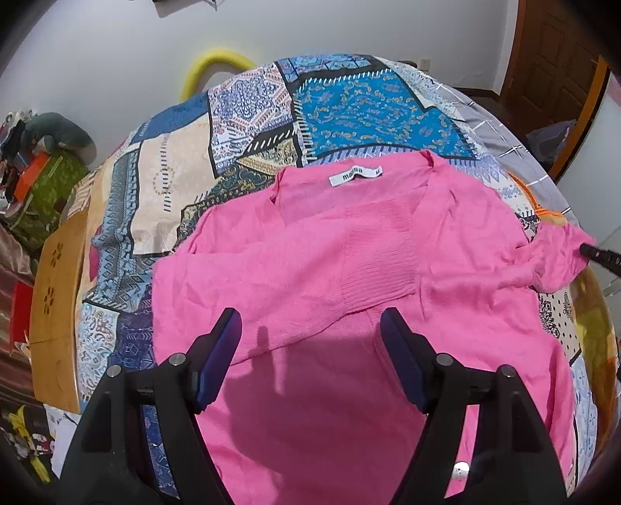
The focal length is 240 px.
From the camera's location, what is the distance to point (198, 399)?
0.194ft

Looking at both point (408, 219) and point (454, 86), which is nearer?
point (408, 219)

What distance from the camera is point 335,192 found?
23.0 centimetres

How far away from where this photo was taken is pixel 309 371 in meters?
0.14

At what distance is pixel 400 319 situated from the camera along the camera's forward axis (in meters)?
0.10

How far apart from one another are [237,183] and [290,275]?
209 mm

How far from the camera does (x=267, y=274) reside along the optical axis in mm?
171

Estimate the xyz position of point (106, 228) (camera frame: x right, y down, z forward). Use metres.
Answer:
(-0.370, -0.040, 0.312)

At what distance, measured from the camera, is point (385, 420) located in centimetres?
11.8

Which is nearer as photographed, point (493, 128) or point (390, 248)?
point (390, 248)

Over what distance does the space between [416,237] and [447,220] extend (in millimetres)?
43

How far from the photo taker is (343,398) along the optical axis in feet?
0.42

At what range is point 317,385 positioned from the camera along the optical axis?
0.14 meters

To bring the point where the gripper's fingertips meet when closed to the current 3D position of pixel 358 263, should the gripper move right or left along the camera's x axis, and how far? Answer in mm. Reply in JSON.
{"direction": "right", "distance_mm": 31}

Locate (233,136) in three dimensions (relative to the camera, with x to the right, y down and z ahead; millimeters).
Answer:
(-134, -197, 366)

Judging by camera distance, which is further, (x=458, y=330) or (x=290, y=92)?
(x=290, y=92)

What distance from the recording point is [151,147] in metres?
0.38

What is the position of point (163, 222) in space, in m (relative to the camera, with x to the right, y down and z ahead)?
(-0.237, -0.045, 0.329)

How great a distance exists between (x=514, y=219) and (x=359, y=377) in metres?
0.23

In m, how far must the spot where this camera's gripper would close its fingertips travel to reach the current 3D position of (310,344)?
0.03

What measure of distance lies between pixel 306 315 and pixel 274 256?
5.1cm

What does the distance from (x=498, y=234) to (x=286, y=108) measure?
1.151 feet

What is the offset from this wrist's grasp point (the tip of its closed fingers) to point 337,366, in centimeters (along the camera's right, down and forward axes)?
(1.7, 3.9, 0.9)

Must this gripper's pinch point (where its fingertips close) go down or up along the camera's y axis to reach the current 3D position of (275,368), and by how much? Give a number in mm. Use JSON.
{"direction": "down", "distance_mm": 45}

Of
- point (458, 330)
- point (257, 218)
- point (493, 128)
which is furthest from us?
point (493, 128)

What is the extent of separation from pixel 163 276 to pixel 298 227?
147 mm

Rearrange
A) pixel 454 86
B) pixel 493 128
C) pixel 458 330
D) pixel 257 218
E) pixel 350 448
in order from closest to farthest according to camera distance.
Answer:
pixel 350 448, pixel 458 330, pixel 257 218, pixel 493 128, pixel 454 86
